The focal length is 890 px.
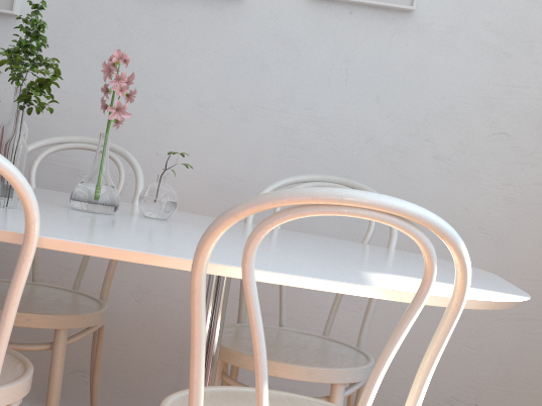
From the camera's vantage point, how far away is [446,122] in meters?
2.70

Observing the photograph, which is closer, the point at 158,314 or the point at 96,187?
the point at 96,187

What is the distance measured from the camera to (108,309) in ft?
9.09

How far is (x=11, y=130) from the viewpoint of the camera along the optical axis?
1806 millimetres

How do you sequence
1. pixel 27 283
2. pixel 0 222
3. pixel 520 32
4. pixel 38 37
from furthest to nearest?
pixel 520 32
pixel 27 283
pixel 38 37
pixel 0 222

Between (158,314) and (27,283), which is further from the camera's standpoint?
(158,314)

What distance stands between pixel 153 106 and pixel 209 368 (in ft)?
3.81

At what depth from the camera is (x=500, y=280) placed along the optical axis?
181cm

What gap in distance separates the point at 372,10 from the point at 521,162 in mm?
634

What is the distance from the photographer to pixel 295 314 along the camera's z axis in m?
2.75

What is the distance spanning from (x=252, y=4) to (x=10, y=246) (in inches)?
41.9

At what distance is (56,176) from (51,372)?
0.87 meters

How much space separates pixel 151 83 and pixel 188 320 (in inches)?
29.1

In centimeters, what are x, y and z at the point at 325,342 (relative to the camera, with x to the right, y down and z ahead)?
(13, 34, 223)

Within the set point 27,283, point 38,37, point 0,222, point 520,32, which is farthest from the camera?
point 520,32

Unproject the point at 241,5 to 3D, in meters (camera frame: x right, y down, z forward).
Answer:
(-0.09, -0.60, 2.71)

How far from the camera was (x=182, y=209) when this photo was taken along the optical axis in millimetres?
2746

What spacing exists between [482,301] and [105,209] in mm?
798

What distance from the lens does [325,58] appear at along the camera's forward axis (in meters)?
2.71

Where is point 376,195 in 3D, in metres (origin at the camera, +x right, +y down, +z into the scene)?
(0.14, -0.01, 1.16)

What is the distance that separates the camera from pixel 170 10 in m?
2.72

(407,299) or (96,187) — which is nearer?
(407,299)

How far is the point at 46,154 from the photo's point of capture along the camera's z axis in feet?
7.98
